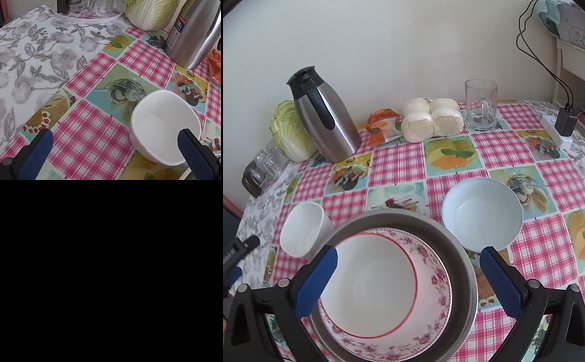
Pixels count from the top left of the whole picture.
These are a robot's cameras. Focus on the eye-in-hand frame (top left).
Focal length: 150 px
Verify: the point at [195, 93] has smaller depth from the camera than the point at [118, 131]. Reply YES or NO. NO
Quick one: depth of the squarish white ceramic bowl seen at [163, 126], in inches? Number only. 10.0
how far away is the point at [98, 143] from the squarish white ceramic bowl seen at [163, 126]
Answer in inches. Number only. 4.8
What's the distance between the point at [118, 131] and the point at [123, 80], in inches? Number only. 4.3
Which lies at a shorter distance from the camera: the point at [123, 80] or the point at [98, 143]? point at [98, 143]
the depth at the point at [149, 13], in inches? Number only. 13.4
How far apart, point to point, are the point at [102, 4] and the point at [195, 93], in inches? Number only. 14.3
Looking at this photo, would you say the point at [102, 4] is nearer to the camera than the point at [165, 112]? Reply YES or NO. NO
